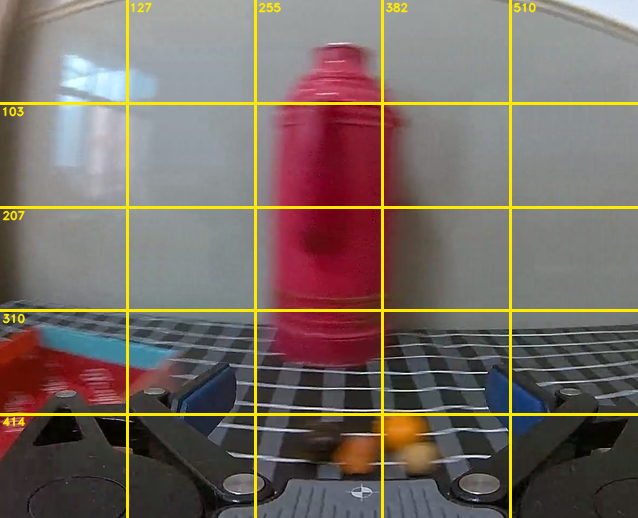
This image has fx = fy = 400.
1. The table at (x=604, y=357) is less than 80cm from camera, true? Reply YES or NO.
YES
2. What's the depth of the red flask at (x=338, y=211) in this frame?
39.2cm
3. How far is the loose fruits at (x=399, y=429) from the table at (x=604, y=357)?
35.0cm
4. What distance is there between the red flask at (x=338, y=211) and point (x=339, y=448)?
22.4cm
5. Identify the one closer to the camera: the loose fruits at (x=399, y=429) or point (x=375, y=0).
the loose fruits at (x=399, y=429)
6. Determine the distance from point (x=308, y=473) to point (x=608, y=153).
62.9cm
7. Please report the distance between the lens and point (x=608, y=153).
50.9cm
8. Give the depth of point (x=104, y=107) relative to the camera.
54.1cm
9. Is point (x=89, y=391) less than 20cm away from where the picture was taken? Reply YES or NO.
NO
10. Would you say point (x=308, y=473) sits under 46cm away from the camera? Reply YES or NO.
YES
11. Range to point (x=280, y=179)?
42.1cm
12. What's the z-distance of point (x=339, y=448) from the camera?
25.2cm
